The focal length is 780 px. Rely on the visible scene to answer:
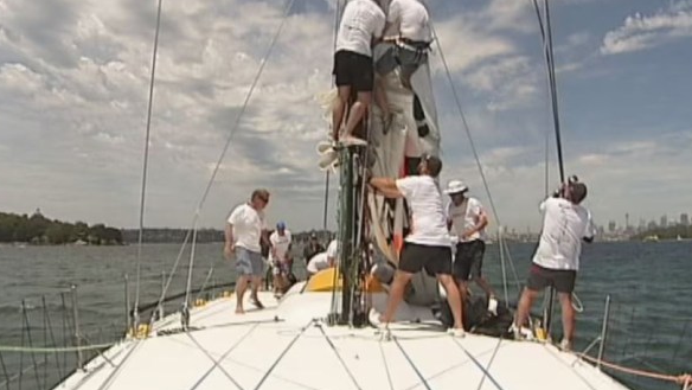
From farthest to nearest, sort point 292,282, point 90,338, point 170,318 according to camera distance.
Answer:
point 90,338 → point 292,282 → point 170,318

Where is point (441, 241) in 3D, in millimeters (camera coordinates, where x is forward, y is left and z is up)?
(6148, -749, -362)

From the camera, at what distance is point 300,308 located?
674 cm

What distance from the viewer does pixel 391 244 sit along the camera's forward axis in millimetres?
6871

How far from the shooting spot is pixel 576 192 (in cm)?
657

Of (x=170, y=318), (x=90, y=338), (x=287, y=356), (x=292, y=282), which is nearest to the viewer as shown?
(x=287, y=356)

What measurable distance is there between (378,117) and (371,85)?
0.38 metres

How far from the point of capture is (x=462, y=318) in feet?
20.8

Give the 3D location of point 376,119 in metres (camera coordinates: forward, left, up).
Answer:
(6.85, -0.26, 0.66)

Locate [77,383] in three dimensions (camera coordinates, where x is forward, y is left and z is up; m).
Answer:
(5.11, 1.74, -1.22)

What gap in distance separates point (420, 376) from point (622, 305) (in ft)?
55.8

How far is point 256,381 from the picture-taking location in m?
4.66

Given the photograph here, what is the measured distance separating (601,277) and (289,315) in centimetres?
3089

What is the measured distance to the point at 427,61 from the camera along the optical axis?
6966mm

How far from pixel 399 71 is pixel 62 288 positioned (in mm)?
24352

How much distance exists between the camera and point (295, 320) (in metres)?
6.53

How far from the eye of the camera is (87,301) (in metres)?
21.5

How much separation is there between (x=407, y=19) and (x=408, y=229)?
5.93 ft

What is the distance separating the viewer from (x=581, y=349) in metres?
12.3

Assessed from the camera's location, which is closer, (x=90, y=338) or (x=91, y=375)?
(x=91, y=375)

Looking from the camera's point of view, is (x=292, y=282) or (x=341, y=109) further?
(x=292, y=282)

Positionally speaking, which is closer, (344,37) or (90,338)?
(344,37)

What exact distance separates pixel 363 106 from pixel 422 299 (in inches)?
71.0
